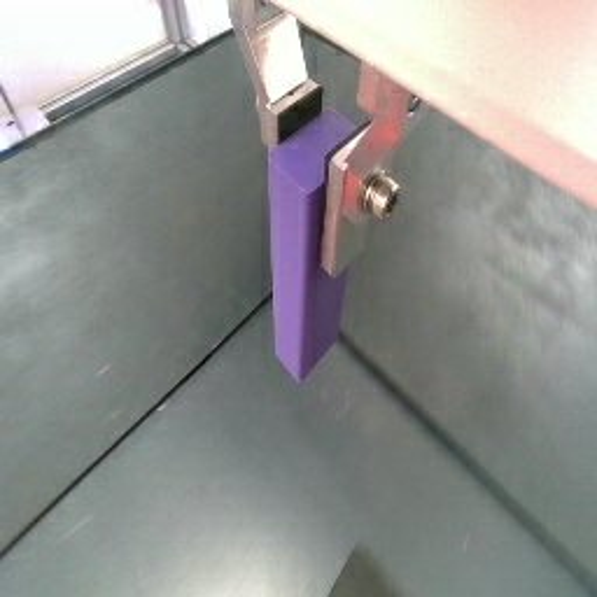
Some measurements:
Can you tell me which is farther away, the surface at (437, 269) or the surface at (553, 283)?

It would be the surface at (437, 269).

Which has more distance from the camera: the surface at (253, 213) or the surface at (502, 504)?

I'd go with the surface at (253, 213).

Is it the surface at (469, 530) or the surface at (199, 150) that's farther from the camera?

I'd go with the surface at (199, 150).

the depth at the surface at (362, 439)?

I'd say 13.8 inches.

How far does the surface at (253, 213) sit from the surface at (553, 283)?

Around 11.6 inches.

